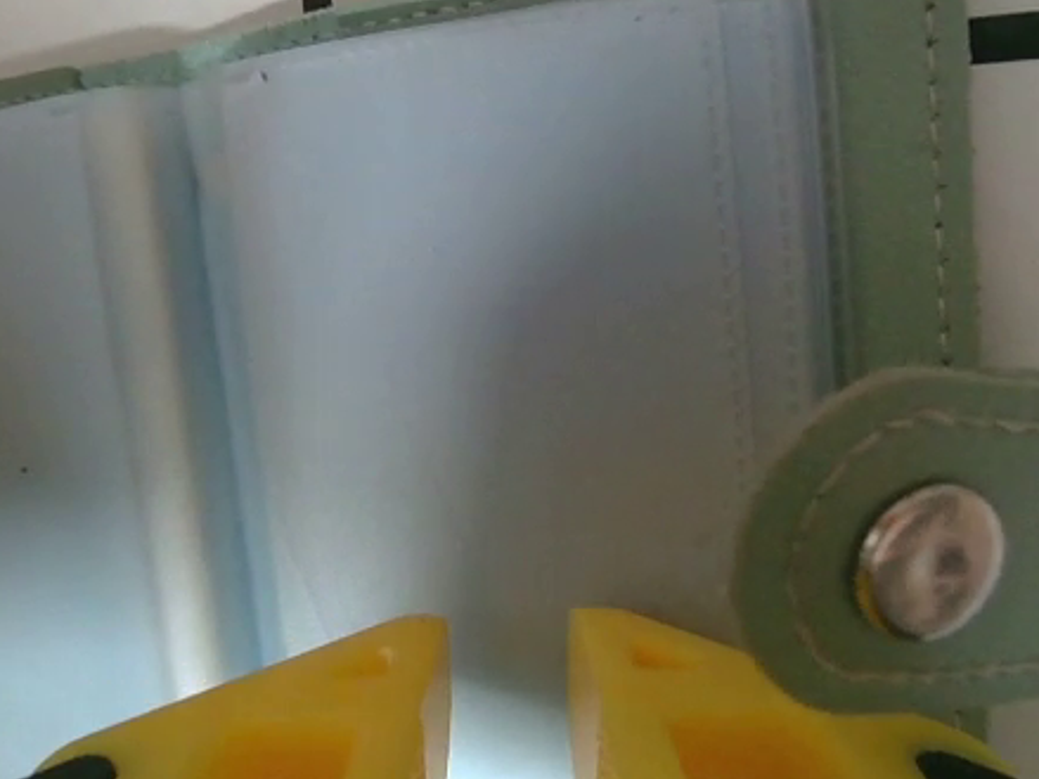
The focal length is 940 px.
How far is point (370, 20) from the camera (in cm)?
10.2
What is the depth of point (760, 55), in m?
0.080
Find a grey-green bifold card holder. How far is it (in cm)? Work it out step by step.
Pixel: (502, 304)
Edge pixels: (420, 3), (562, 690)
Span in the image = sqrt((562 - 420)^2 + (690 - 3)^2) = 702 px
Real span: about 7.3 cm
Depth = focal length * real span / span in the image = 940 * 7.3 / 702 = 9.8 cm
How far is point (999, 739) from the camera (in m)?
0.087
